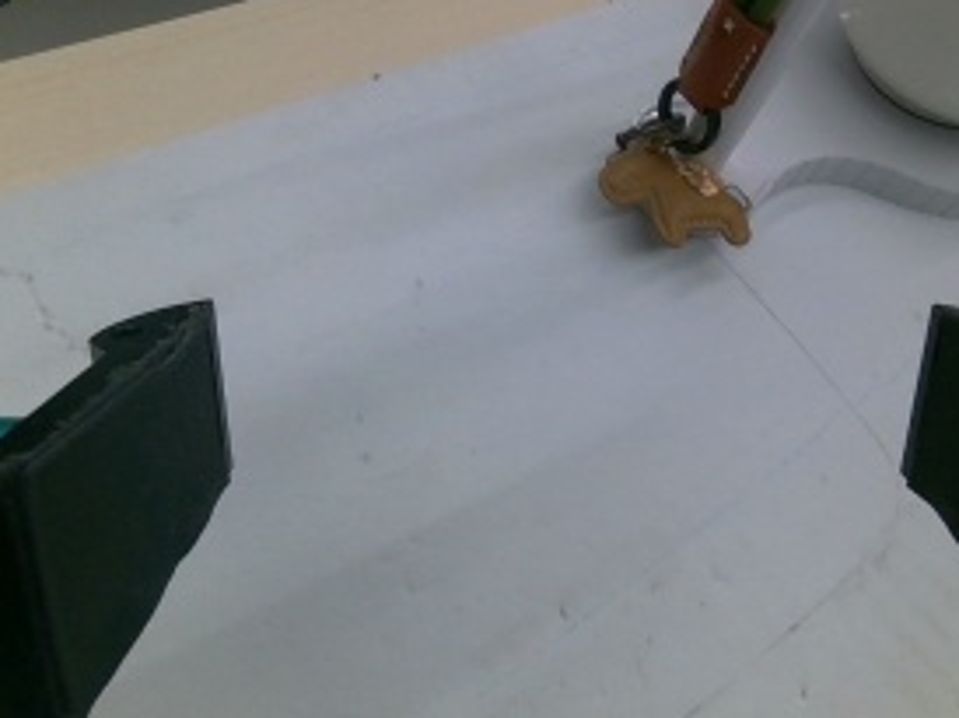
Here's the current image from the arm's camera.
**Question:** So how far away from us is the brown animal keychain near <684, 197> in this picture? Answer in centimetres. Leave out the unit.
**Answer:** 27.2

